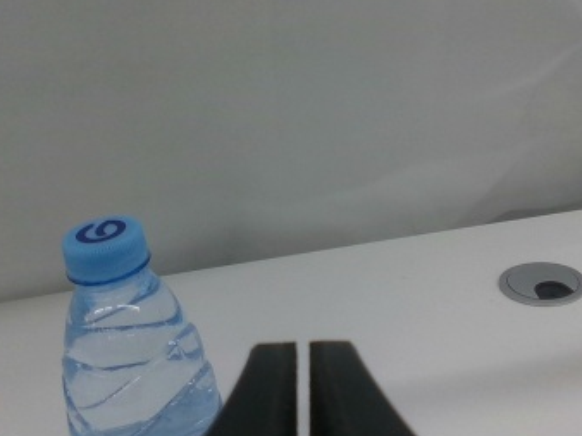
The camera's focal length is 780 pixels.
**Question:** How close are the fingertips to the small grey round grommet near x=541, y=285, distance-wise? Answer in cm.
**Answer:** 44.8 cm

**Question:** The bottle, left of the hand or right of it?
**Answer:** Left

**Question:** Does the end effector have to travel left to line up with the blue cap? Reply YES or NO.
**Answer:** YES

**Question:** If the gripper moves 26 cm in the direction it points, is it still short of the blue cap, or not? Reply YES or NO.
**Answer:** NO

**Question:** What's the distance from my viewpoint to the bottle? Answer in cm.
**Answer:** 28.9 cm

